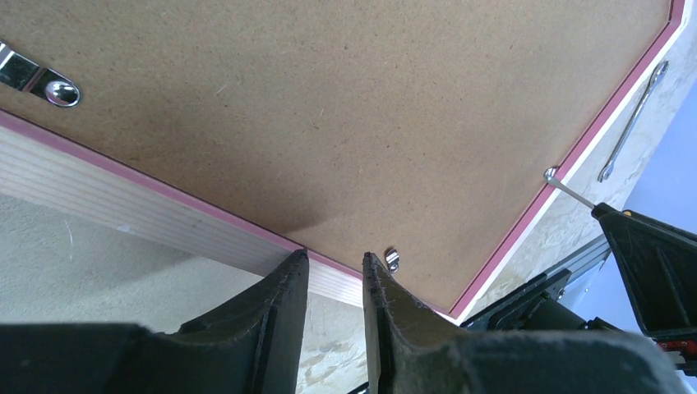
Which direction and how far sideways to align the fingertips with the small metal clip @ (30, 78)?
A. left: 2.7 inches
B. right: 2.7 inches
A. left: 2.7 inches

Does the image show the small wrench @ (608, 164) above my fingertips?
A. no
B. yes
B. yes

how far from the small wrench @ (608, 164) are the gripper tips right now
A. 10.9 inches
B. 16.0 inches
B. 16.0 inches

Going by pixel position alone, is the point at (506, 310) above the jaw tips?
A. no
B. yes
A. no

